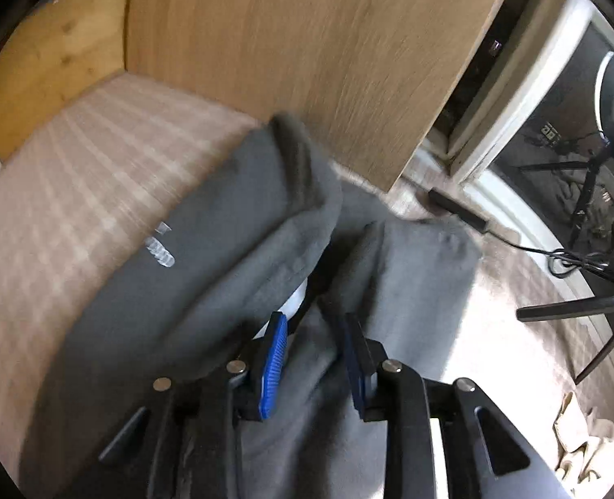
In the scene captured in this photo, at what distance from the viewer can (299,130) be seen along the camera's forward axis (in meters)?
0.182

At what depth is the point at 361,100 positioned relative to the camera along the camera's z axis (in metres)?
0.174

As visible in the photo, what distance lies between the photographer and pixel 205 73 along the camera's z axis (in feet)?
0.682

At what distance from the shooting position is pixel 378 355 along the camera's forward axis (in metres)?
0.084

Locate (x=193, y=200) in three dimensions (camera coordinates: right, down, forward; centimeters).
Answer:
(-7.7, -3.4, 15.7)

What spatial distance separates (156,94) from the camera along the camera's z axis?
9.75 inches

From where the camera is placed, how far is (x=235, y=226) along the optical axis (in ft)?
0.499

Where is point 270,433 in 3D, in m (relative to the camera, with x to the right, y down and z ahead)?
(-0.018, 0.089, 0.097)

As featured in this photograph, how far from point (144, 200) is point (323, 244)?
0.155 metres

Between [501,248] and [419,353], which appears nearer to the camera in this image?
[419,353]

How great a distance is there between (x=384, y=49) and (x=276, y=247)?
16.4 cm

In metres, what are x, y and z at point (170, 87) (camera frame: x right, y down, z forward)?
(-0.175, -0.207, 0.236)

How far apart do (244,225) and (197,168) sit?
3.69 inches

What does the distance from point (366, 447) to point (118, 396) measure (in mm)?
136

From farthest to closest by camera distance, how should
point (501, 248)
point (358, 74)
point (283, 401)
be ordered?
point (501, 248)
point (358, 74)
point (283, 401)

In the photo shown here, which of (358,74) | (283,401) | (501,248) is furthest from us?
(501,248)

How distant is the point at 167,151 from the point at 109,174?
6.6 centimetres

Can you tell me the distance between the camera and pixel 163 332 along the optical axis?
116 mm

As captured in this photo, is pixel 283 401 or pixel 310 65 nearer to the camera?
pixel 283 401

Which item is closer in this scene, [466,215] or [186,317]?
[186,317]

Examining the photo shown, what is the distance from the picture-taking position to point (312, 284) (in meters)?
0.153

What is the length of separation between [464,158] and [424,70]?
13.8 centimetres

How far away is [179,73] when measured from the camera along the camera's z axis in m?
0.218
